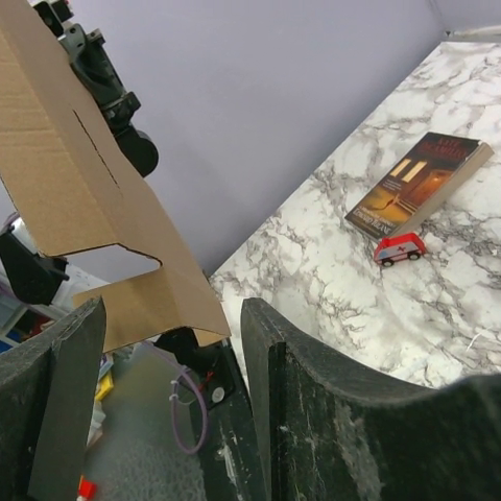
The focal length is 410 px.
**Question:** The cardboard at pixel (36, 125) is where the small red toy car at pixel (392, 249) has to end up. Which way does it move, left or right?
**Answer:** left

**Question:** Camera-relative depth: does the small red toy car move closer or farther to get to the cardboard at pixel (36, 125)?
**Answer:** closer

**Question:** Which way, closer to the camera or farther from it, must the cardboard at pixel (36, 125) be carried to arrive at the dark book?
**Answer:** farther

